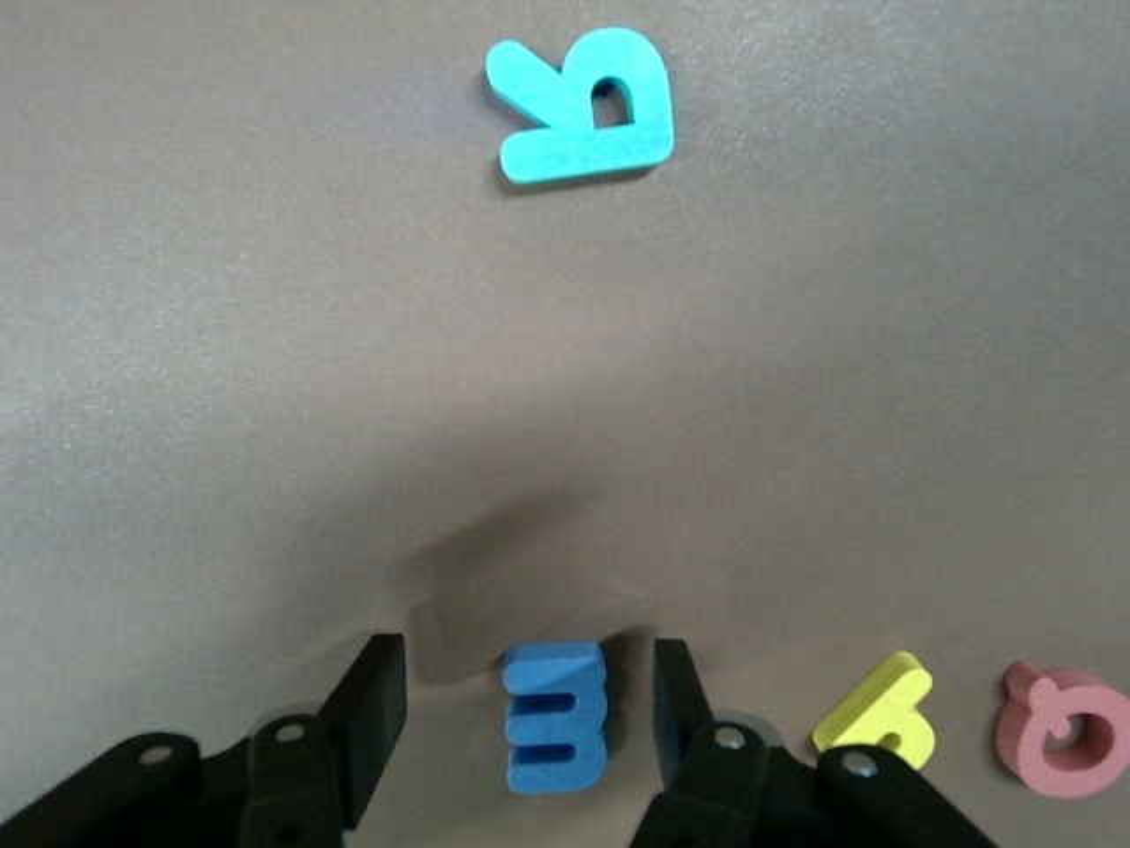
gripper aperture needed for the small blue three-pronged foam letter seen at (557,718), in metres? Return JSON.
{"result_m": 0.024}
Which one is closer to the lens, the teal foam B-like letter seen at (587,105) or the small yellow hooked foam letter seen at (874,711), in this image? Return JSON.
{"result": "teal foam B-like letter"}
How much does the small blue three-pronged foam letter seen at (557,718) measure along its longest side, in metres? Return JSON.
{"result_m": 0.038}
